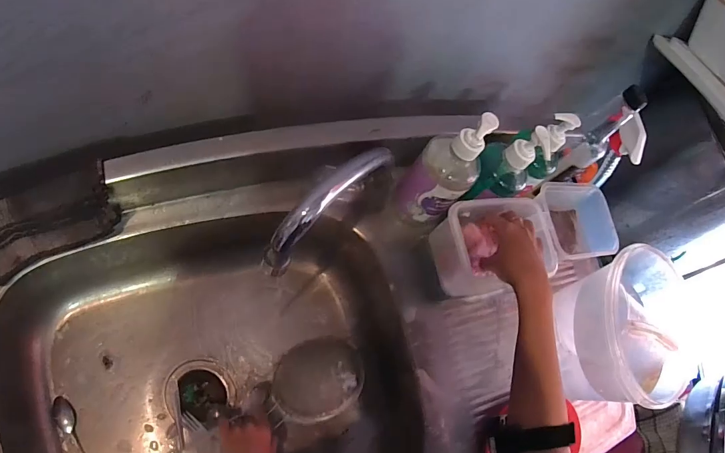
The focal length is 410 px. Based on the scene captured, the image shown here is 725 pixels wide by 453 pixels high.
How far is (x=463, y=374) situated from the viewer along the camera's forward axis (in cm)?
50.5

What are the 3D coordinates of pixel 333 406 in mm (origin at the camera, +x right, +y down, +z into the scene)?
(-37, 240, 512)

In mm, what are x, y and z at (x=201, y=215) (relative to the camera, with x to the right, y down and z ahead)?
(-201, -18, 492)

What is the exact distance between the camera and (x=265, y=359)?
58.6cm

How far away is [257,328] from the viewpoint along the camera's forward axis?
0.601 meters

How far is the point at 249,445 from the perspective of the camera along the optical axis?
0.437 metres

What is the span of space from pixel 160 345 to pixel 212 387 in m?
0.105

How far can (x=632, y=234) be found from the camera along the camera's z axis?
77.8cm

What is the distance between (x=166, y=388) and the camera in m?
0.527

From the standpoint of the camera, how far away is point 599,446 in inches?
20.56

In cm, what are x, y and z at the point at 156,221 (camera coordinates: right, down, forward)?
(-25.8, -1.3, 47.5)

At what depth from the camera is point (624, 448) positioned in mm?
905

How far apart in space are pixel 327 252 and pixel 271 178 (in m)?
0.171

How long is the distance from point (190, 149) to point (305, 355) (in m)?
0.338

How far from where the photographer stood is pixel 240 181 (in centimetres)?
52.2
